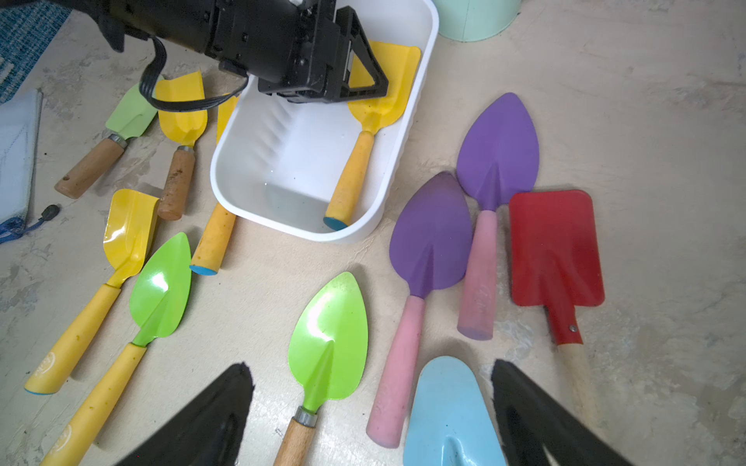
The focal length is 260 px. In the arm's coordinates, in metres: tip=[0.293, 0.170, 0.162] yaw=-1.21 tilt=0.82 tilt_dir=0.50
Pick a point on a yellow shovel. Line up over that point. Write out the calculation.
Yellow shovel: pixel (351, 177)
Spot straight below the gripper: (392, 354)
Offset right in the image ~ -0.039 m
Offset up in the image ~ 0.152 m
Image right, in the arm's axes = (cos(yaw), sin(yaw)) = (cos(-1.21), sin(-1.21)) = (0.353, -0.936)
Image up, in the arm's axes = (-sin(yaw), cos(yaw)) = (0.936, 0.353)
Move = offset right * image right + offset up * image up = -0.039 * (0.353, -0.936) + 0.152 * (0.936, 0.353) = (0.129, 0.090) m
New position = tip + move = (0.293, 0.170) + (0.129, 0.090) = (0.422, 0.260) m
Distance to move = sqrt(0.129**2 + 0.090**2) = 0.157 m
Lined up before the move (within 0.02 m)? 0.157 >= 0.02, so no
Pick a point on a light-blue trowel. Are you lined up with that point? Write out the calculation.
Light-blue trowel: pixel (448, 411)
Spot straight below the gripper: (392, 354)
Offset right in the image ~ 0.042 m
Offset up in the image ~ -0.041 m
Image right, in the arm's axes = (cos(yaw), sin(yaw)) = (cos(-1.21), sin(-1.21)) = (0.353, -0.936)
Image up, in the arm's axes = (-sin(yaw), cos(yaw)) = (0.936, 0.353)
Move = offset right * image right + offset up * image up = 0.042 * (0.353, -0.936) + (-0.041) * (0.936, 0.353) = (-0.024, -0.054) m
New position = tip + move = (0.293, 0.170) + (-0.024, -0.054) = (0.269, 0.116) m
Distance to move = sqrt((-0.024)**2 + (-0.054)**2) = 0.059 m
Lined up (within 0.02 m)? 0.059 >= 0.02, so no
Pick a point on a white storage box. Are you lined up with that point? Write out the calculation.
White storage box: pixel (291, 161)
Spot straight below the gripper: (392, 354)
Offset right in the image ~ -0.114 m
Offset up in the image ~ 0.188 m
Image right, in the arm's axes = (cos(yaw), sin(yaw)) = (cos(-1.21), sin(-1.21)) = (0.353, -0.936)
Image up, in the arm's axes = (-sin(yaw), cos(yaw)) = (0.936, 0.353)
Move = offset right * image right + offset up * image up = -0.114 * (0.353, -0.936) + 0.188 * (0.936, 0.353) = (0.136, 0.173) m
New position = tip + move = (0.293, 0.170) + (0.136, 0.173) = (0.429, 0.343) m
Distance to move = sqrt(0.136**2 + 0.173**2) = 0.220 m
Lined up (within 0.02 m)? 0.220 >= 0.02, so no
